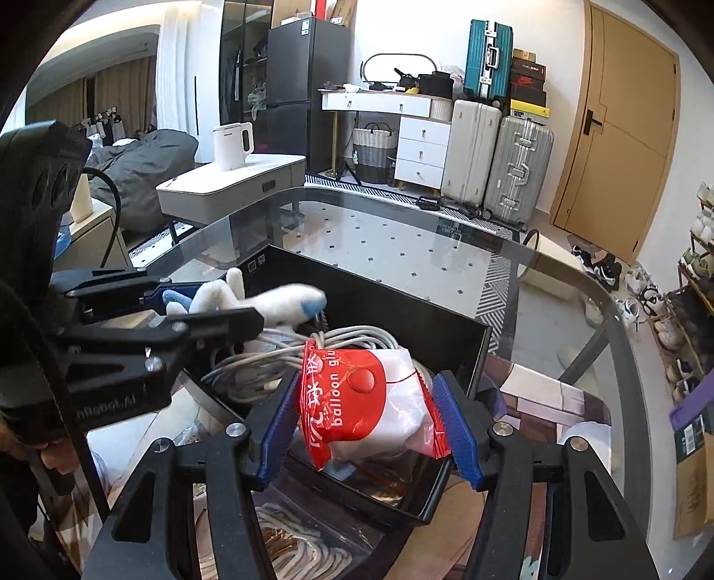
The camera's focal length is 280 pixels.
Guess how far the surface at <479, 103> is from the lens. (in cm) 122.0 cm.
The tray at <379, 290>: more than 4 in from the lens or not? Yes.
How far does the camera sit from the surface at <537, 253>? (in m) 0.412 m.
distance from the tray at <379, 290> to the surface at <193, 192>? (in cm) 103.6 cm.
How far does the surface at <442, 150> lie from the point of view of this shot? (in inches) 60.3 in.
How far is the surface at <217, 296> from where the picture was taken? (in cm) 13.9 cm.
